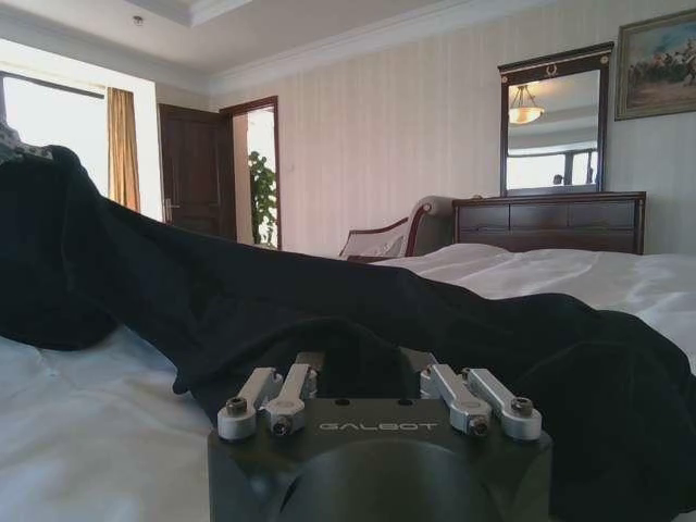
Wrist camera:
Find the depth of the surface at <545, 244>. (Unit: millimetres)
Roughly 2679 mm.
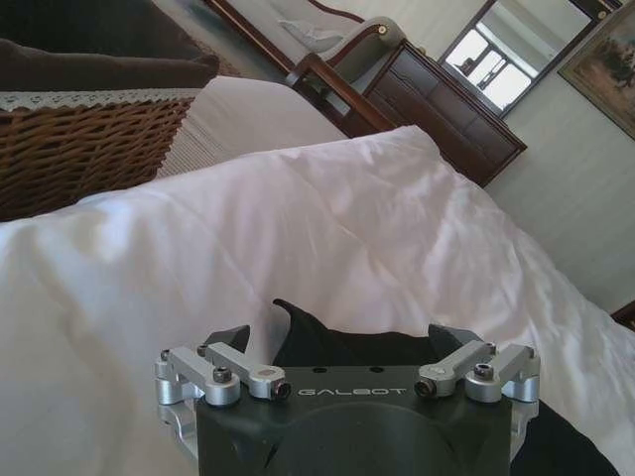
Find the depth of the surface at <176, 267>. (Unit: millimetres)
Roughly 223 mm.
